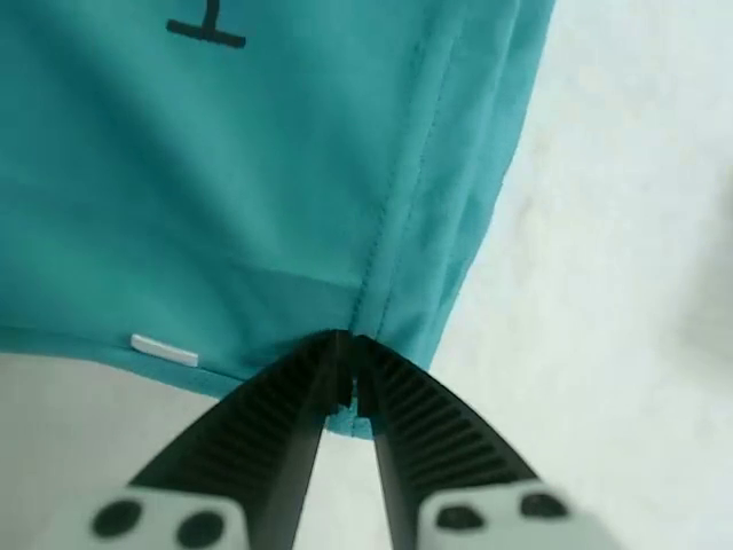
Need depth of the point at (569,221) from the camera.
Roughly 14.6 cm
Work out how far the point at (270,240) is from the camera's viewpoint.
Roughly 12.8 cm
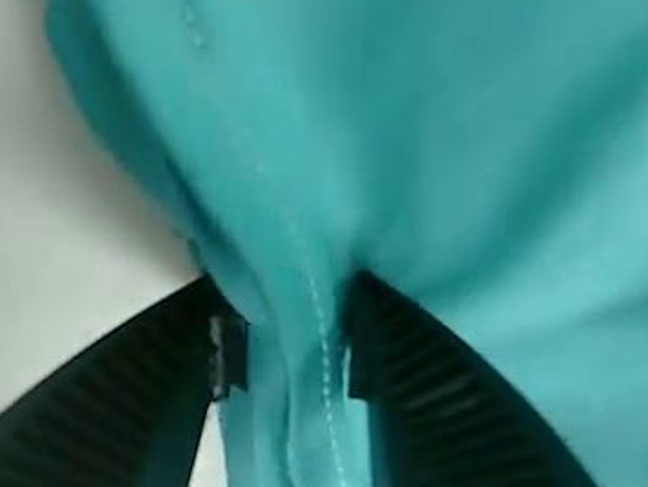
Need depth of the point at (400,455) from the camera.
Roughly 9.2 cm
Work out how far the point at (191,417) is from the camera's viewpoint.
Roughly 10.8 cm
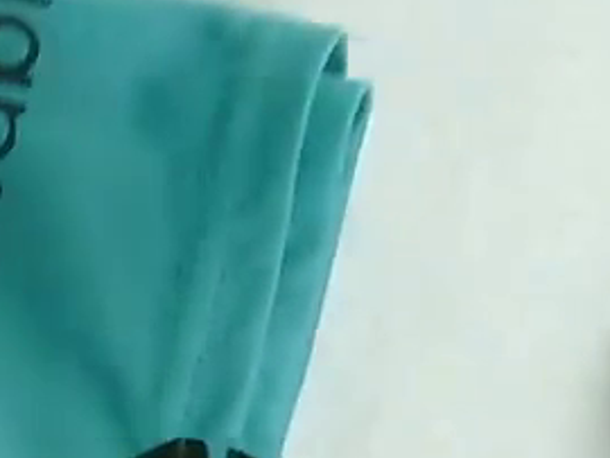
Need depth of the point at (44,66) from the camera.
Roughly 20.4 cm
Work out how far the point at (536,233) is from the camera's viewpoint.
Roughly 22.6 cm
